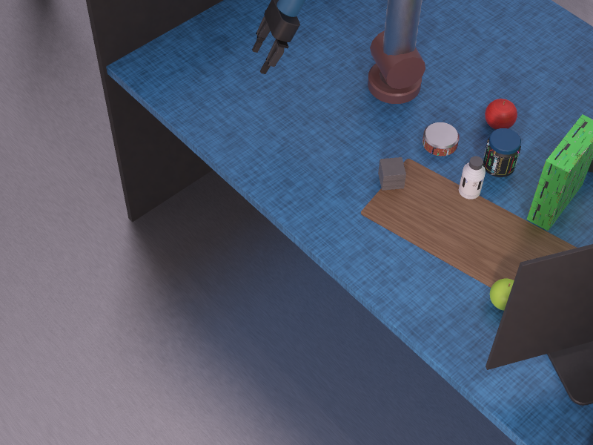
- length (the jar at (502, 152)): 0.11 metres.
- the can at (440, 139) aperture needed: 0.08 metres.
- the jar at (502, 152) breadth: 0.08 metres.
- width across the block at (391, 173): 0.06 metres.
